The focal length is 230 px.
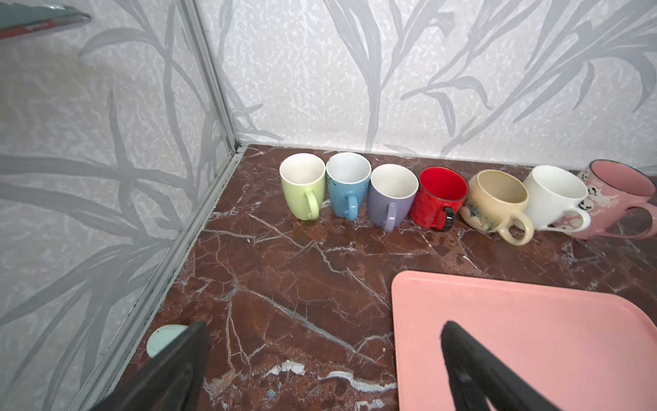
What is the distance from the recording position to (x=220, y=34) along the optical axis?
49.0 cm

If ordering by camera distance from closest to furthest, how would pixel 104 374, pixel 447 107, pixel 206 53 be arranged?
pixel 104 374, pixel 206 53, pixel 447 107

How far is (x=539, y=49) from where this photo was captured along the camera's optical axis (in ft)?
1.507

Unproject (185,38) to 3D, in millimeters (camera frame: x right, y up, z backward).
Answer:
(-288, 316, -467)

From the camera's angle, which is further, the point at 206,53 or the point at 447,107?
the point at 447,107

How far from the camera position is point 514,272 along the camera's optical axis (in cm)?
40.2

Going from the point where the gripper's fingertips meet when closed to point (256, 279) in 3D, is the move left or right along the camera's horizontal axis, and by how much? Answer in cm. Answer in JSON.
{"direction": "left", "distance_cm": 11.9}

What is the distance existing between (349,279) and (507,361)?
0.236 metres

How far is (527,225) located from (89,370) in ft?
2.312

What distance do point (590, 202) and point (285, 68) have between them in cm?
64.0

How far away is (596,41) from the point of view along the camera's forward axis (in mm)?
442

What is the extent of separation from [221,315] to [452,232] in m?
0.435

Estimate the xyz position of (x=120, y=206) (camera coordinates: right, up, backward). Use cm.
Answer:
(-33.2, -0.3, -36.9)

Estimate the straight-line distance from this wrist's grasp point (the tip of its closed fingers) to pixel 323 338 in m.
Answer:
0.269

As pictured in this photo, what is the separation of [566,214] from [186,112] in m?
0.752

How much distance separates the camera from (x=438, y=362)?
0.311 meters

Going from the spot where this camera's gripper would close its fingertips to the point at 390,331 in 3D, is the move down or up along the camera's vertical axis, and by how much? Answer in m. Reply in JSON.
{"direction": "down", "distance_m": 0.124}

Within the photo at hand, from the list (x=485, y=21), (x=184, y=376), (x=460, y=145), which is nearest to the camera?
(x=184, y=376)

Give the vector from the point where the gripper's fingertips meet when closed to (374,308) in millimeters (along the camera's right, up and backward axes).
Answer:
(74, -101, -263)

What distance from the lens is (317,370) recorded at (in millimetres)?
306

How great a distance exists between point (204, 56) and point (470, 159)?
0.703 m

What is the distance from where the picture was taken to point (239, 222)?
0.461 metres

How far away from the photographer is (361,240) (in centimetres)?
43.9

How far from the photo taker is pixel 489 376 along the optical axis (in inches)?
2.70

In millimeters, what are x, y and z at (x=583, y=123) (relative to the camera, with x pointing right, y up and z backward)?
(609, 179, -544)

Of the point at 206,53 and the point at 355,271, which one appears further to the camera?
the point at 206,53

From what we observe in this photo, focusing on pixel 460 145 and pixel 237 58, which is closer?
pixel 237 58
